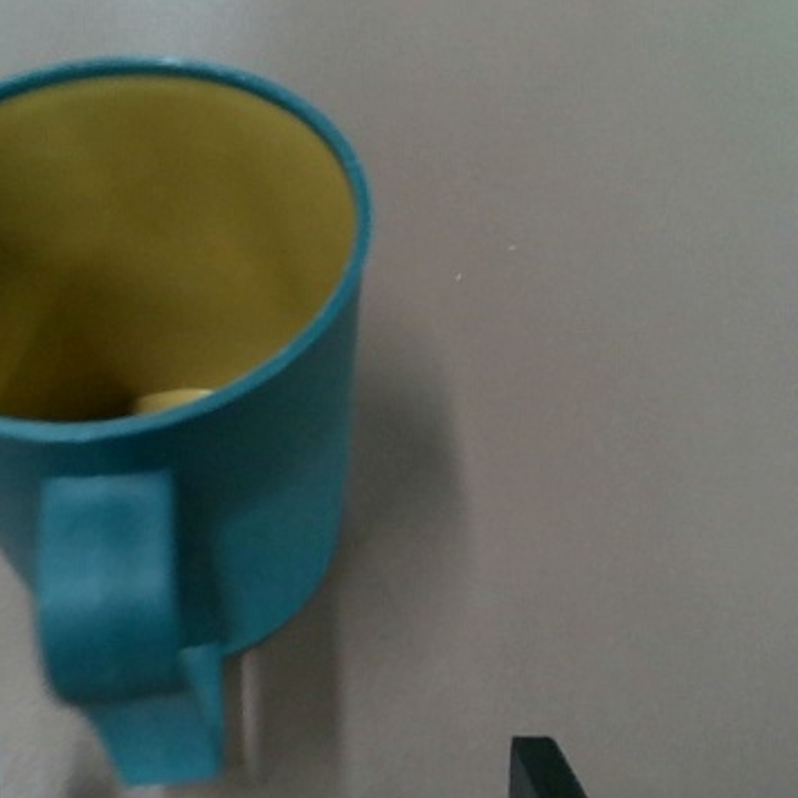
fingertip-to-cup located at (127, 369) displacement:
34 mm left / 70 mm up / 49 mm forward
